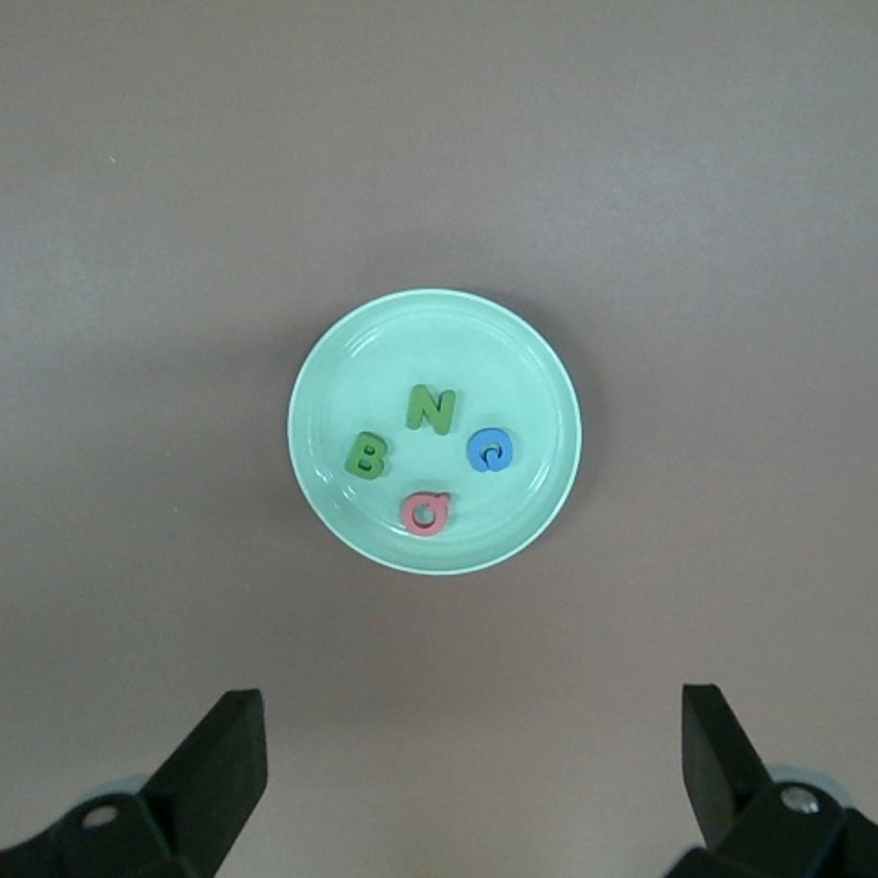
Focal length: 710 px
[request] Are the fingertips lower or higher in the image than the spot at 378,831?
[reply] Higher.
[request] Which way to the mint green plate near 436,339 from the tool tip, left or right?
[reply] Left.
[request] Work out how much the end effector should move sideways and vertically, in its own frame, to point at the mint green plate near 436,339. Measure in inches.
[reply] 1.7 inches to the left, 3.6 inches up.
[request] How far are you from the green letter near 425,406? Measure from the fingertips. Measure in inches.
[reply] Approximately 13.4 inches.
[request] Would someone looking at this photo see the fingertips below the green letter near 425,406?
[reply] Yes.
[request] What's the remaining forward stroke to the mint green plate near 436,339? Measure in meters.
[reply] Approximately 0.333 meters.
